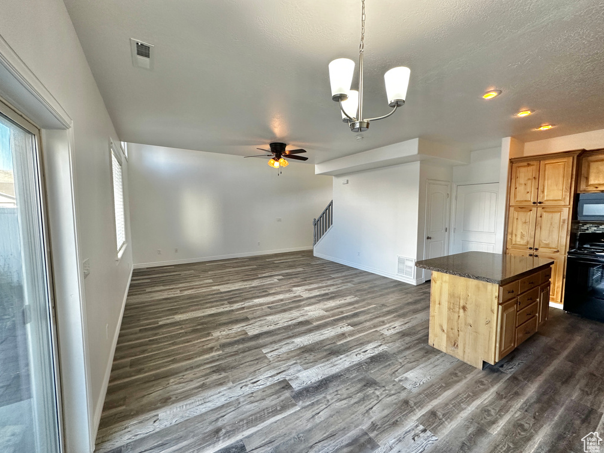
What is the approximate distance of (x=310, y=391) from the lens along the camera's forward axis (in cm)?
207

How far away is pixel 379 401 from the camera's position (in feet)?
6.45

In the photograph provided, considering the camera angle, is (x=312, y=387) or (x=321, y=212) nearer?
(x=312, y=387)

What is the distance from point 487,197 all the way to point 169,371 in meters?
5.83

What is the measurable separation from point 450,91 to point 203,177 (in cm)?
590

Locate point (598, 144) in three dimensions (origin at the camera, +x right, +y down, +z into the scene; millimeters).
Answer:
(4304, -1193, 3633)

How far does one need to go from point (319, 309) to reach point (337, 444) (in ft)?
6.81

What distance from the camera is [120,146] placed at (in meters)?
4.47

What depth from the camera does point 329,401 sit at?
1965 millimetres

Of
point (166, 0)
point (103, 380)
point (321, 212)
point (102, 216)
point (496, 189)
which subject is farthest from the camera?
point (321, 212)

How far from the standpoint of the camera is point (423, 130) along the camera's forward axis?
3.75 m

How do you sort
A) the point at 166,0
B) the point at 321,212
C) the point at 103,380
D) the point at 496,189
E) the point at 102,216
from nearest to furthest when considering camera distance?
the point at 166,0
the point at 103,380
the point at 102,216
the point at 496,189
the point at 321,212

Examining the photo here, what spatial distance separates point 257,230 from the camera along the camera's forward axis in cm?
766

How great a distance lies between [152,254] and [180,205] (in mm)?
1417

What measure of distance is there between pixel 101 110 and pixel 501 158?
5.72m

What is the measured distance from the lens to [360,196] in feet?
20.0

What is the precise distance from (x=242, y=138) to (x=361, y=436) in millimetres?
4170

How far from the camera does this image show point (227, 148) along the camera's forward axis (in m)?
5.00

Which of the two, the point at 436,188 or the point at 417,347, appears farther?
the point at 436,188

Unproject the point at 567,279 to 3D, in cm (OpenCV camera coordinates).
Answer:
(377, 76, 354)

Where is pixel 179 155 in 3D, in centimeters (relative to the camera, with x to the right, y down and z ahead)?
(-314, -183, 636)

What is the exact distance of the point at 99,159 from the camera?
2.43 metres

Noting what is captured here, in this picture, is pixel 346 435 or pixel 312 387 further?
pixel 312 387
